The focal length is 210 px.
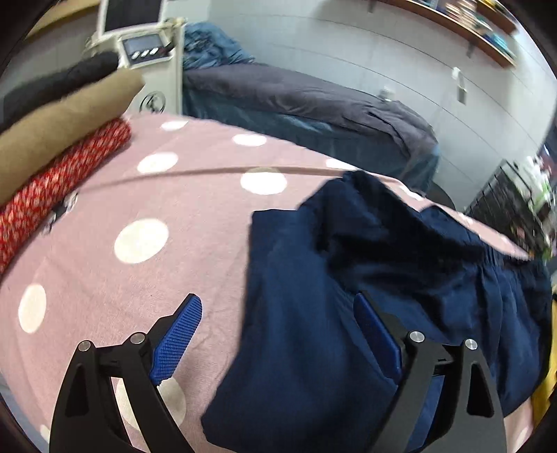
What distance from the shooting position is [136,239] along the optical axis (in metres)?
0.233

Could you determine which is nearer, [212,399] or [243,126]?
[212,399]

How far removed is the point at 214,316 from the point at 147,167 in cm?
30.1

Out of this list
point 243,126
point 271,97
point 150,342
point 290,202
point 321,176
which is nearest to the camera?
point 150,342

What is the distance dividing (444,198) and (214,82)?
4.812ft

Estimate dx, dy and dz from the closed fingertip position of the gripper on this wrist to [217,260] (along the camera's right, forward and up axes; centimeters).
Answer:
(-7.0, 10.6, 0.3)

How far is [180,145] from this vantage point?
0.384 m

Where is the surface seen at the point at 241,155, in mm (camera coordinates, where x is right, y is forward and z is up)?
(-71, 387, 149)

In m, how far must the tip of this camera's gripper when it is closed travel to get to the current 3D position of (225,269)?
0.119

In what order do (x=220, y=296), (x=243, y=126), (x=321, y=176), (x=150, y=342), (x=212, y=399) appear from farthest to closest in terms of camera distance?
(x=243, y=126)
(x=321, y=176)
(x=220, y=296)
(x=212, y=399)
(x=150, y=342)

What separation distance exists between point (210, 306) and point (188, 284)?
3.5cm

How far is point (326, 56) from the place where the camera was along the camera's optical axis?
1109mm

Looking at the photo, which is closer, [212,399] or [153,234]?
[212,399]

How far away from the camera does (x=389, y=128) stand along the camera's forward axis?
2.101ft

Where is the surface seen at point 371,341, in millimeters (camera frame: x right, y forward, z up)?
(43, 84, -51)

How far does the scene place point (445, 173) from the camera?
109.4cm

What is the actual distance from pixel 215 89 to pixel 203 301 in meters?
1.197

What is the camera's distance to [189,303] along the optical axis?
0.319 ft

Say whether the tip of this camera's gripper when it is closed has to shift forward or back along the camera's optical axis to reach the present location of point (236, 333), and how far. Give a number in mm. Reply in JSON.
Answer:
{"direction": "forward", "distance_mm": 59}

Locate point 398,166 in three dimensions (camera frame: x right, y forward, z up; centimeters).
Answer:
(47.2, 71.5, 26.3)

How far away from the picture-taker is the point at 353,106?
70.4 cm

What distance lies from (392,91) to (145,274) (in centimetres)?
155.6

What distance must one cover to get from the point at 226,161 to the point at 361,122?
1.932ft

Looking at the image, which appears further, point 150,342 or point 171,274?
point 171,274

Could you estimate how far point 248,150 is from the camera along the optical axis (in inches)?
15.97

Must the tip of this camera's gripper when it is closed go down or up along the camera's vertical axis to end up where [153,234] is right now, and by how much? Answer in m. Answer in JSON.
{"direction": "up", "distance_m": 0.034}

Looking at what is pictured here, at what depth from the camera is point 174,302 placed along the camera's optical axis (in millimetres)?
194
